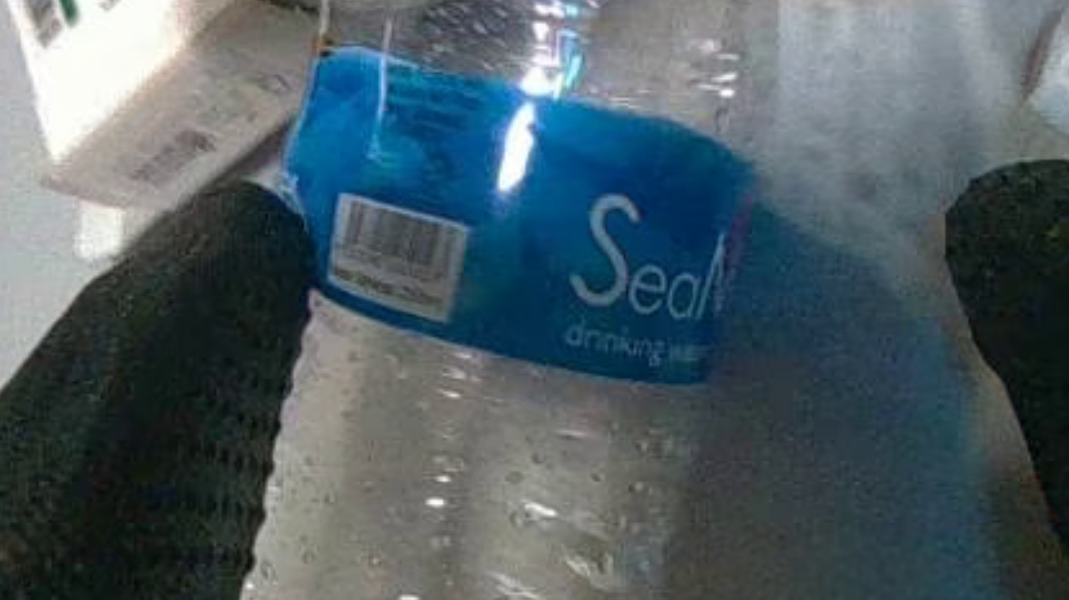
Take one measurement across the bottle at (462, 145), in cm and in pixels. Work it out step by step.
True span ≈ 4.4 cm
Edge pixels: (299, 127), (750, 179)
Span in pixels = √((750 − 299)² + (179 − 127)²) = 454 px
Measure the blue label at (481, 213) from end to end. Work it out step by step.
True span ≈ 4.4 cm
Edge pixels: (290, 168), (731, 272)
Span in pixels = √((731 − 290)² + (272 − 168)²) = 453 px
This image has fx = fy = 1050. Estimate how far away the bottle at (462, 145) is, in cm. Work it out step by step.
Depth = focal length × true span / span in pixels = 1050 × 4.4 / 454 = 10.2 cm
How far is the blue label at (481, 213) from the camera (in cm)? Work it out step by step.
Depth = focal length × true span / span in pixels = 1050 × 4.4 / 453 = 10.2 cm
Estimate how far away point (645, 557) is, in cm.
11.1
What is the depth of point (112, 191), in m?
0.183
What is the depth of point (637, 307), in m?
0.098
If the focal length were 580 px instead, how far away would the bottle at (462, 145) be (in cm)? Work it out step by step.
Depth = focal length × true span / span in pixels = 580 × 4.4 / 454 = 5.6 cm
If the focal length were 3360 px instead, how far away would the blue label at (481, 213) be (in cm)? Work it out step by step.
Depth = focal length × true span / span in pixels = 3360 × 4.4 / 453 = 32.6 cm
